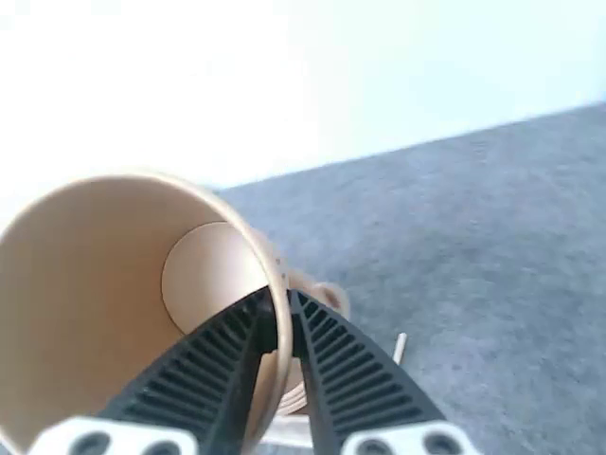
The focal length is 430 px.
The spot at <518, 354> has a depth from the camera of 0.341 m.
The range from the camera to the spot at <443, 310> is 0.378 m.
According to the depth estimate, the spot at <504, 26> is 0.426 m from the camera.
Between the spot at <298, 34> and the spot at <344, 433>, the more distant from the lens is the spot at <298, 34>.
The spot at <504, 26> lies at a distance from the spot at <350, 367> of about 0.444 m.
